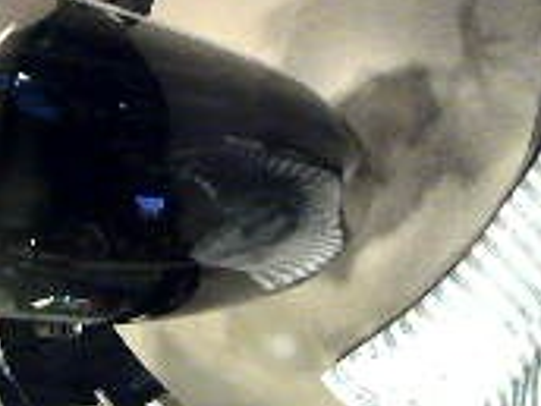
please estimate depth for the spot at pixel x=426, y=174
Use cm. It's about 11.4 cm away.
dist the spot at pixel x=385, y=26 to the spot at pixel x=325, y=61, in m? About 0.043 m, straight-line.
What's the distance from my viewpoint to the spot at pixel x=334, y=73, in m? Depth: 0.128 m.
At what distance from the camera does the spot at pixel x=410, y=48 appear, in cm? 10.4 cm from the camera.
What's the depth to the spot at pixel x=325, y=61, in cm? Somewhere near 12.9 cm.
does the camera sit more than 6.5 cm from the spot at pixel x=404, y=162 Yes.
